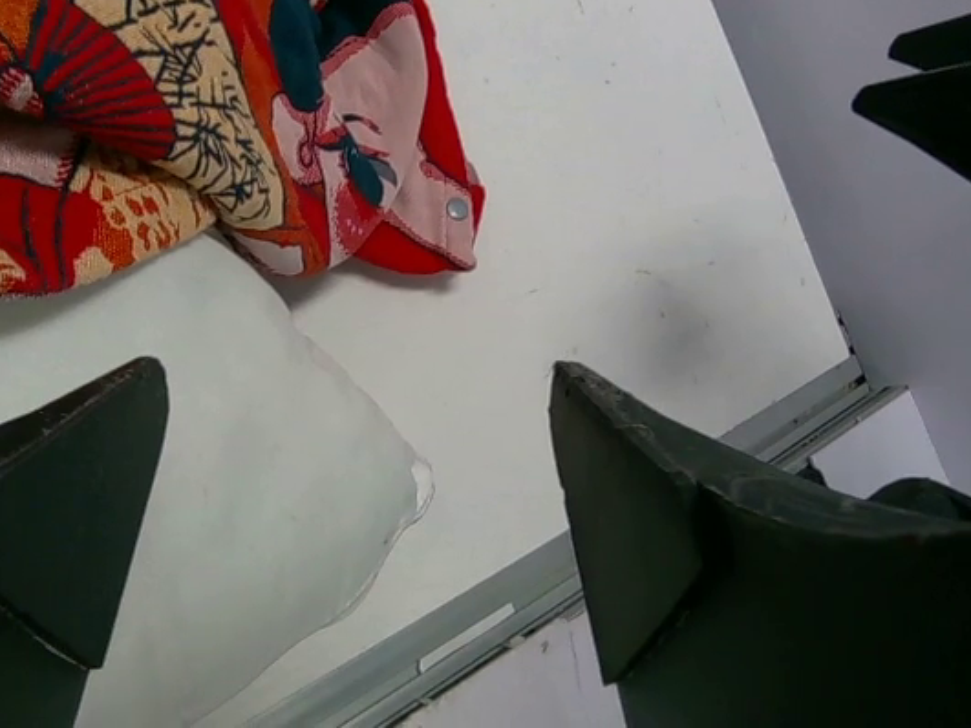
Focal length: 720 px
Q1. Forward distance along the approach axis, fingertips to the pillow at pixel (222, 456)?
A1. About 25mm along the axis.

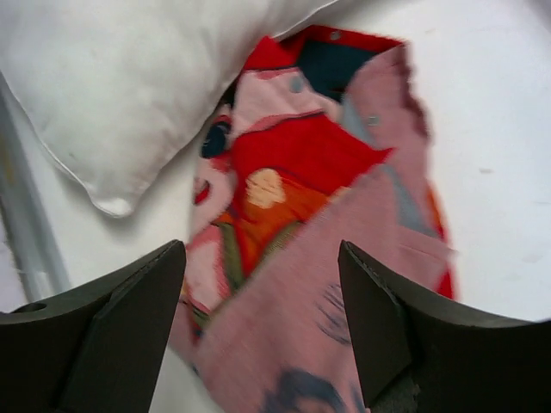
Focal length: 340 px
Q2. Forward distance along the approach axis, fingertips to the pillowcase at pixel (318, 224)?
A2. About 82mm along the axis.

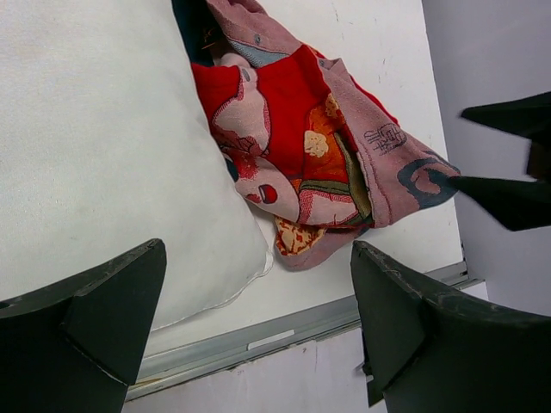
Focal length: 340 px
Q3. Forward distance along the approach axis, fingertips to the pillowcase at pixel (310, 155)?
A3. About 210mm along the axis.

